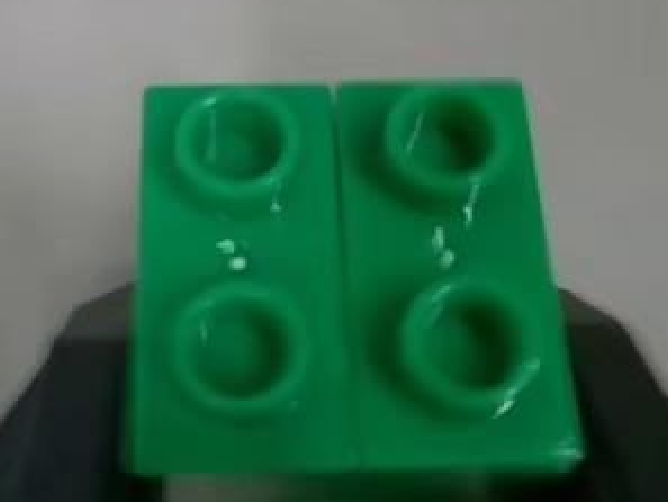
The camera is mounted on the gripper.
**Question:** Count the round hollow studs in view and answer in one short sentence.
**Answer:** There are four round hollow studs.

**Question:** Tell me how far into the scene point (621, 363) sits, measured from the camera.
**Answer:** 7.8 cm

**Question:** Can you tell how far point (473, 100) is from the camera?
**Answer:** 7.7 cm

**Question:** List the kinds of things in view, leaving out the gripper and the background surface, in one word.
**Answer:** Blocks

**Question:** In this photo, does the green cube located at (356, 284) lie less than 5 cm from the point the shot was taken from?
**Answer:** no

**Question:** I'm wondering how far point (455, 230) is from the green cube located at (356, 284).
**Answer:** 1.0 cm

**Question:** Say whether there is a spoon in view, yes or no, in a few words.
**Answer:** No, there isn't.

